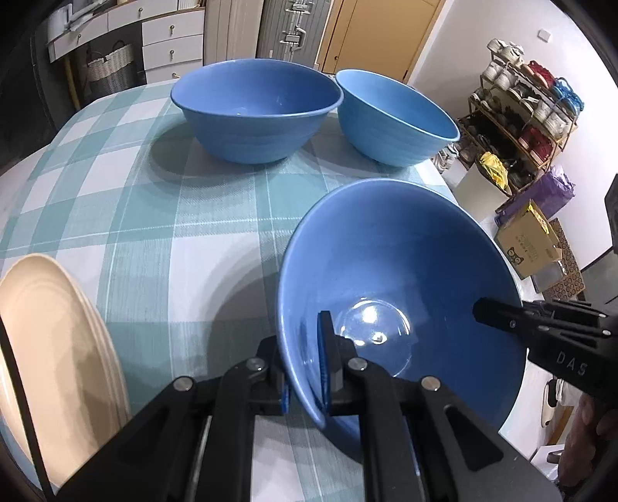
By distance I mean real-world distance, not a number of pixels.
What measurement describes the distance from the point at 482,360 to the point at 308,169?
0.804 ft

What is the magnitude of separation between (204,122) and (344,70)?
200mm

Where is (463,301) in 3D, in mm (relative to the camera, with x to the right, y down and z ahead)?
(125, 36, 157)

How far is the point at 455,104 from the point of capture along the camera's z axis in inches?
54.44

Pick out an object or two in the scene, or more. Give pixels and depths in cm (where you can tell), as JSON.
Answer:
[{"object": "checked tablecloth", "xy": [161, 208], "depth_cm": 19.0}, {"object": "lighter blue bowl", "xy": [393, 115]}, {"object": "dark blue bowl", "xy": [391, 277], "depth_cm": 17.8}]

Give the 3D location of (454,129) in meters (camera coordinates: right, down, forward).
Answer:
(0.190, -0.163, 0.231)

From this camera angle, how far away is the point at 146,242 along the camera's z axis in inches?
6.76

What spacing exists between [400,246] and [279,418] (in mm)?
154

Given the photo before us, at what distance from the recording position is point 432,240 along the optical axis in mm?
166

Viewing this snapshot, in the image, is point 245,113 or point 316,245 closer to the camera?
point 316,245

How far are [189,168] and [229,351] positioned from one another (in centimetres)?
18.8

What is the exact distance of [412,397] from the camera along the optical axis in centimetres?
6.6

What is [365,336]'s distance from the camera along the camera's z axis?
166 mm

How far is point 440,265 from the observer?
16.9 cm

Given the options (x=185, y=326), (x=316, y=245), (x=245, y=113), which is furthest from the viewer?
(x=245, y=113)

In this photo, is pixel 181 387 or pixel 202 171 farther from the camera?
pixel 202 171

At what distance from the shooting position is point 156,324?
14.5 cm

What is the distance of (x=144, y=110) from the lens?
262mm
